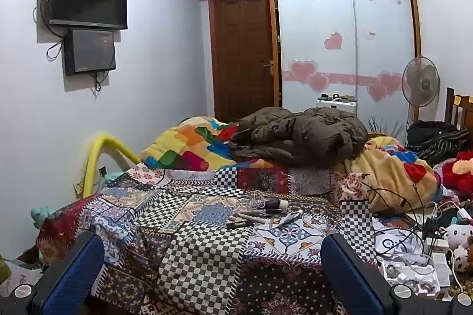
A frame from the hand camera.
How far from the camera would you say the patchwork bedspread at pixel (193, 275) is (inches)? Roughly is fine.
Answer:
approx. 23 inches
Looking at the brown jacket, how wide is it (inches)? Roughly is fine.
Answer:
approx. 8 inches
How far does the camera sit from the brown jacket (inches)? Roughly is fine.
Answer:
approx. 32 inches
